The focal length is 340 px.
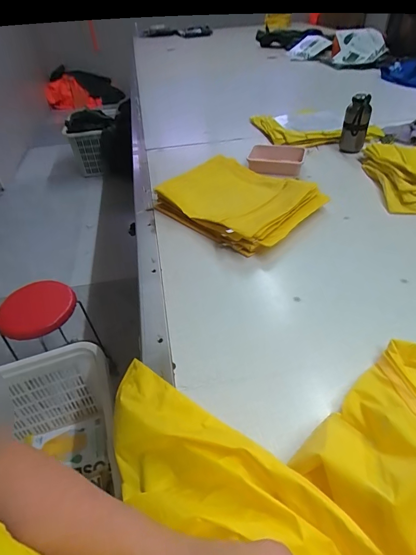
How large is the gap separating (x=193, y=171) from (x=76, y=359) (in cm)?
70.0

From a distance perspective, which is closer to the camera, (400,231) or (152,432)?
(152,432)

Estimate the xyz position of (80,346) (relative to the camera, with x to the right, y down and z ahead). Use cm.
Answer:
(-41.5, 22.5, 110.2)

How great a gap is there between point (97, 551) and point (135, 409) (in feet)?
0.899

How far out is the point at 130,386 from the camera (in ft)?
1.789

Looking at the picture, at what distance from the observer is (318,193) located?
0.868m

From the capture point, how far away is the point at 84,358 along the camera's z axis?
1.111m

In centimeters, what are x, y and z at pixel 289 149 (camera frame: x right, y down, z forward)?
(27.3, -43.2, 114.2)

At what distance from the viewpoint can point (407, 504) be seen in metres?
0.316

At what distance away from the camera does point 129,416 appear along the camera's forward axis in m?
0.485

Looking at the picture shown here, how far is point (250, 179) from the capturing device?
97.3 centimetres

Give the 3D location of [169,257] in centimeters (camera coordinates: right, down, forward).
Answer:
(-8.7, -4.7, 77.4)

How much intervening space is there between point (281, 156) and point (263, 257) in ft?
1.776

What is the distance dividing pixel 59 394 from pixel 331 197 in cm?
107.8

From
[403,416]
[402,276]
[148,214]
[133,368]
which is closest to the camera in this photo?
[403,416]

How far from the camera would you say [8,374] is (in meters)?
1.073

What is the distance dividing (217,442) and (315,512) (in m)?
0.120

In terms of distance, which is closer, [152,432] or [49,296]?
[152,432]

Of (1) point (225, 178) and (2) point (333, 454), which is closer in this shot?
(2) point (333, 454)

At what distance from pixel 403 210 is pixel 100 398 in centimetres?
113.6

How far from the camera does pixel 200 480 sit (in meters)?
0.402

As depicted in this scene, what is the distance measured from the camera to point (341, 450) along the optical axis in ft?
1.225

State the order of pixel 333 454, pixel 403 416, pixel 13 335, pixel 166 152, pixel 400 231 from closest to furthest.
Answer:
pixel 333 454
pixel 403 416
pixel 400 231
pixel 13 335
pixel 166 152
